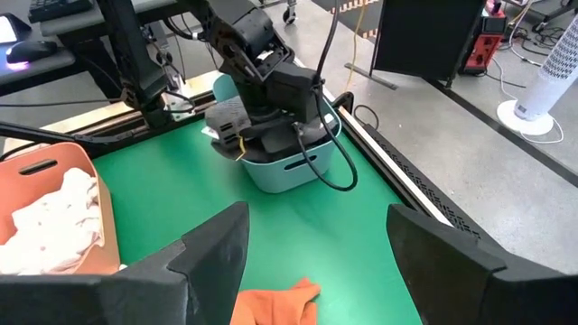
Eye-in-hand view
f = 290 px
### Tell me how to nudge the arm so it's aiming right at the rust orange towel @ (265, 307). Report lengths in inches.
left 1.9 inches / down 10.7 inches

### What's the fingertip-to-target distance if the target is the teal basket @ (277, 176), in inches?
about 16.5 inches

